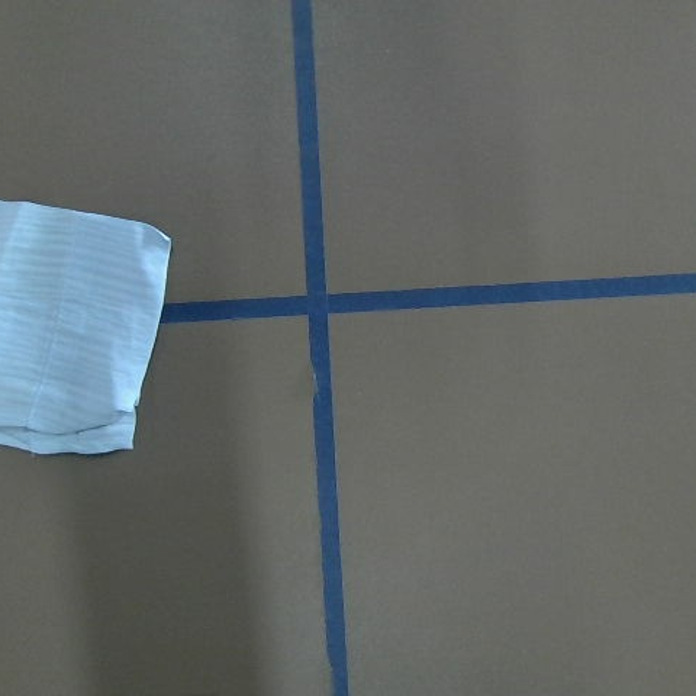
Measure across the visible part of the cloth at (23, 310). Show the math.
Real size ≈ 12.1 cm
Endpoints: (5, 444), (38, 204)
Apparent size = sqrt((38 - 5)^2 + (444 - 204)^2) = 242 px
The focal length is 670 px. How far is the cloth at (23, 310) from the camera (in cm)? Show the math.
Depth = focal length * real size / apparent size = 670 * 12.1 / 242 = 33.5 cm
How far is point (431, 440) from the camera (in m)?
0.342
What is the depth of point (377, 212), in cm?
34.1
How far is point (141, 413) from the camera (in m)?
0.337
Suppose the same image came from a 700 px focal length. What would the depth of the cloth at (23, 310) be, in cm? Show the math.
Depth = focal length * real size / apparent size = 700 * 12.1 / 242 = 35.0 cm
